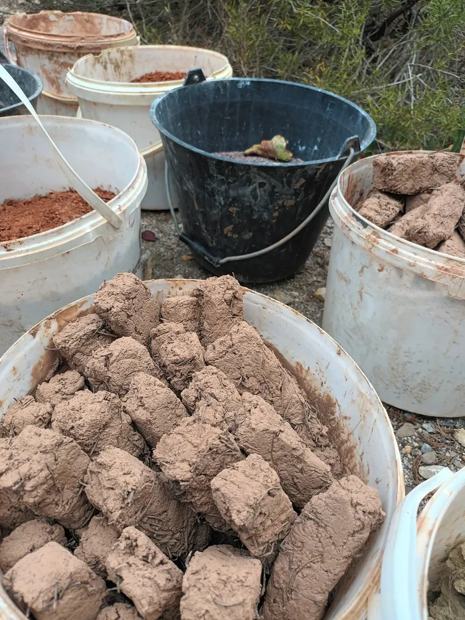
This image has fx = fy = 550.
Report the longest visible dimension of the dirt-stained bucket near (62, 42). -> Approx. 258 mm
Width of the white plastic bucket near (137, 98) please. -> Approx. 283 mm
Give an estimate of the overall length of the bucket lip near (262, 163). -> Approx. 298 mm
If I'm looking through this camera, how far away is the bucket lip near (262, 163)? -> Approx. 708 mm
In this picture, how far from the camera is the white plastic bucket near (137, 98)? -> Approx. 890 mm
